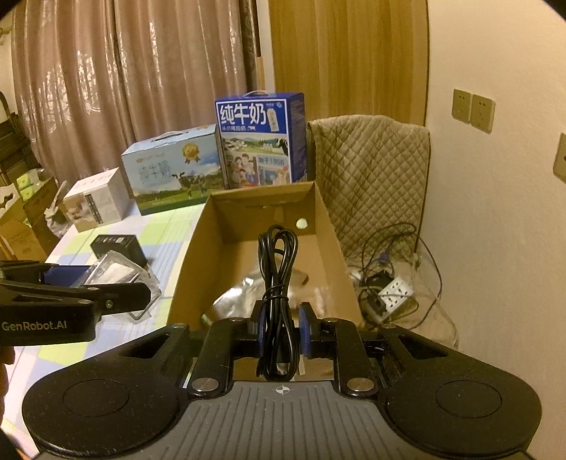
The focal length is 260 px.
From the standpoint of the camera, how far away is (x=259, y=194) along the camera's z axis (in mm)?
518

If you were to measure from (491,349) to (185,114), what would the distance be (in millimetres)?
1879

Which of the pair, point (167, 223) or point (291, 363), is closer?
point (291, 363)

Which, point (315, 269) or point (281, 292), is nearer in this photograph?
point (281, 292)

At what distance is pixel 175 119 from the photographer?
141.7 cm

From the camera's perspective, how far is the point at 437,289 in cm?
82.7

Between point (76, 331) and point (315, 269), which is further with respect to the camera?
point (315, 269)

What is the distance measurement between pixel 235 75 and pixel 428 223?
4.098 ft

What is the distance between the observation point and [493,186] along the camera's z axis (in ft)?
1.674

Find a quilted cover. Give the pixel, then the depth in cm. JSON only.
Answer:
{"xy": [371, 173], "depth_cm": 78.9}

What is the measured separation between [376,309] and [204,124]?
1421 mm

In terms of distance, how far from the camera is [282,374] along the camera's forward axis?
0.115 metres

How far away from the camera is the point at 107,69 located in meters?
1.085

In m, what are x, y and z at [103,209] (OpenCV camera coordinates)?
(-0.555, -0.111, 0.678)

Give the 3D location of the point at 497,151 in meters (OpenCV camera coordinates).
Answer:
(0.534, -0.233, 0.465)

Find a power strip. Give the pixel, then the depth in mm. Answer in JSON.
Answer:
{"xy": [394, 292], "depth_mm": 750}

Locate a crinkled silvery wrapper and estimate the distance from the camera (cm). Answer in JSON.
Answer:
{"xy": [240, 297], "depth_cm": 39.4}

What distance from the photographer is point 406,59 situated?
0.616 meters

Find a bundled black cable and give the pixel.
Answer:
[277,283]

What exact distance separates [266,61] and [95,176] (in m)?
0.717

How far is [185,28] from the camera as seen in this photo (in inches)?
42.16
